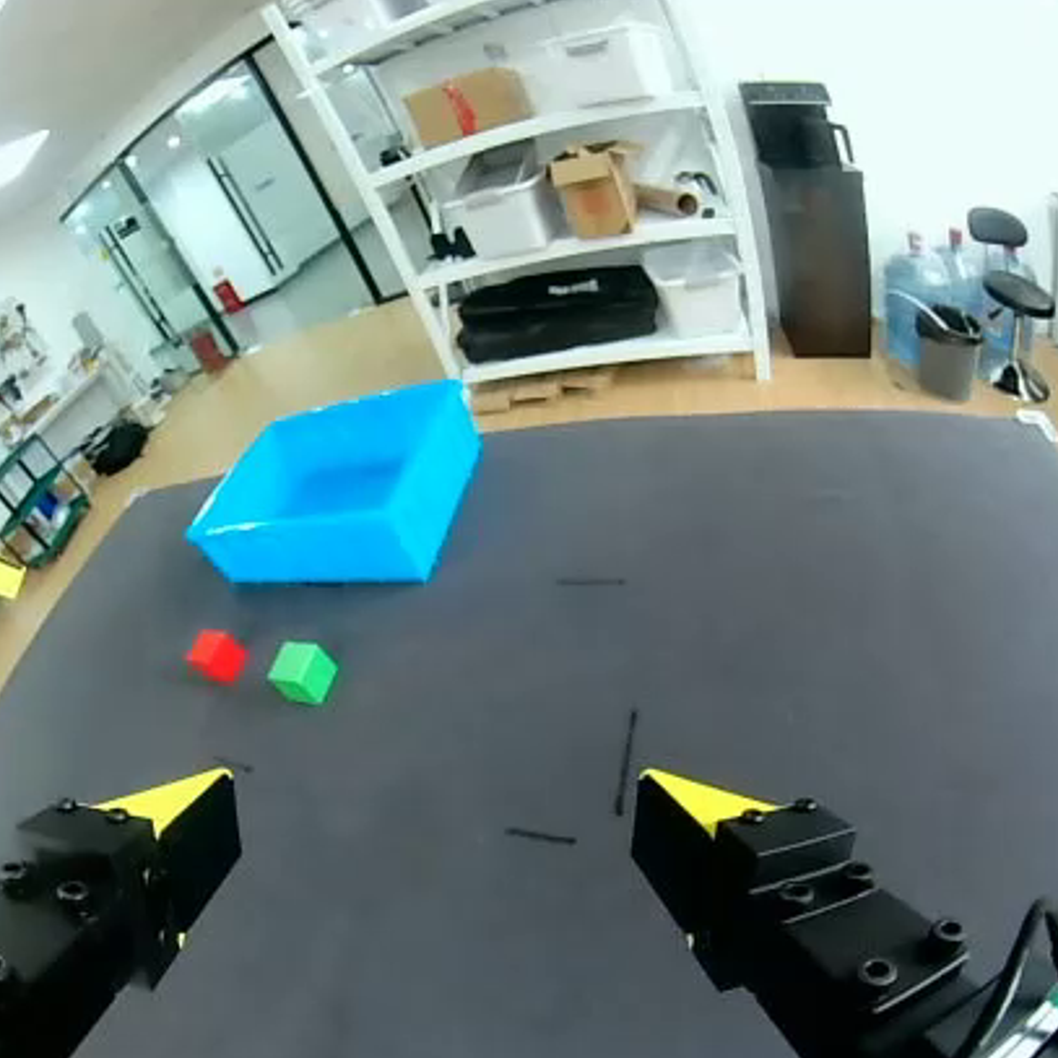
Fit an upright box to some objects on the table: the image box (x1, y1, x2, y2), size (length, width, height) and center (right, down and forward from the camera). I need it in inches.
1. green cube: [268, 642, 338, 704]; [1.4, 1.3, 1.1]; [-5.7, 3.8, 13.3] in

